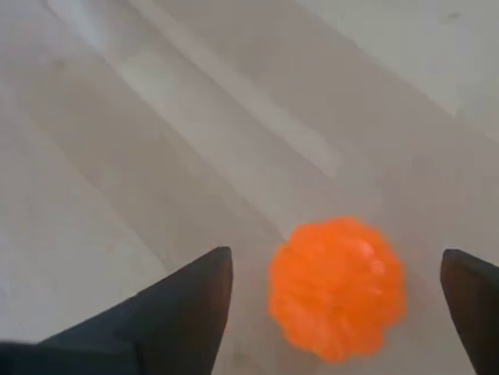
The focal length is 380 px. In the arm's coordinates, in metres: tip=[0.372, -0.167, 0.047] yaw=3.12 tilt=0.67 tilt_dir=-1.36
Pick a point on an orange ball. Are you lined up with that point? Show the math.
Orange ball: pixel (335, 288)
Spot straight below the gripper: (348, 280)
Error right in the picture: about -0.005 m
Error up in the picture: about -0.003 m
Picture right, in the arm's axes = (cos(yaw), sin(yaw)) = (cos(3.12), sin(3.12)) = (-1.000, 0.022)
Picture up, in the arm's axes = (-sin(yaw), cos(yaw)) = (-0.022, -1.000)
Move = error right * picture right + error up * picture up = -0.005 * (-1.000, 0.022) + (-0.003) * (-0.022, -1.000) = (0.005, 0.003) m
Target = tip + move = (0.372, -0.167) + (0.005, 0.003) = (0.377, -0.164) m
Distance to move = sqrt(0.005^2 + 0.003^2) = 0.006 m
Lined up (within 0.02 m)? 0.006 < 0.02, so yes
